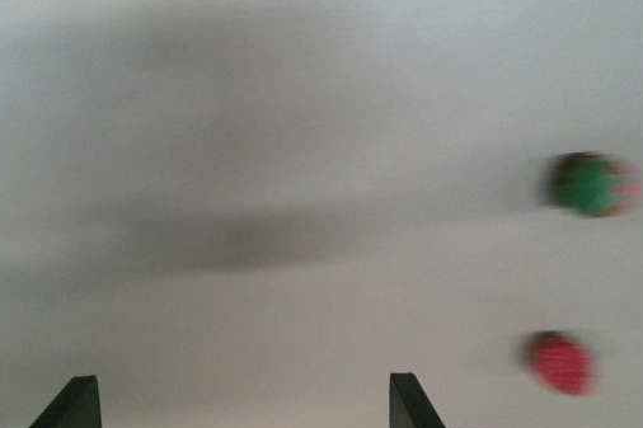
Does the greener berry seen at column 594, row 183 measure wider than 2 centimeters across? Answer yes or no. yes
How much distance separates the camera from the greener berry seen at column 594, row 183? about 23.4 centimeters
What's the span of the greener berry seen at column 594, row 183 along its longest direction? about 5.1 centimeters
